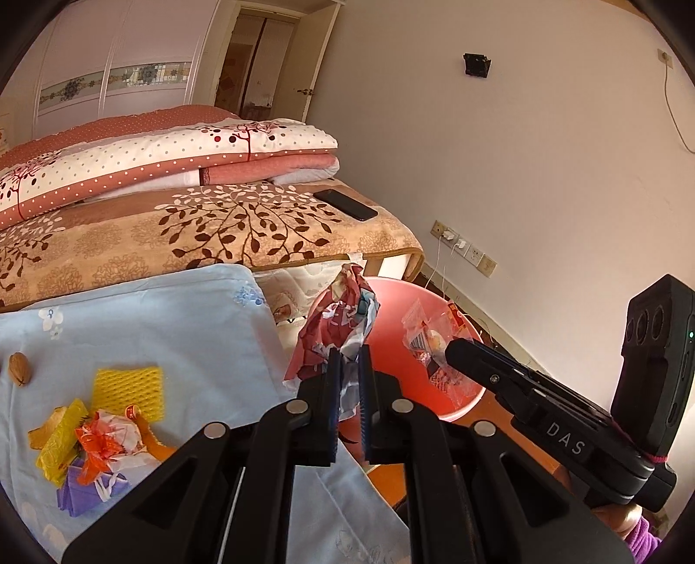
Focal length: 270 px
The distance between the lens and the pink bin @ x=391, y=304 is 39 centimeters.
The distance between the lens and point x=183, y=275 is 30 centimeters.
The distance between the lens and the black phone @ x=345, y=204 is 60 centimeters.
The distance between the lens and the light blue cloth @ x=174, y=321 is 25 centimeters.
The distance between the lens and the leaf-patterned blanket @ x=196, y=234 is 38 centimeters.
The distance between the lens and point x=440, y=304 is 37 centimeters.
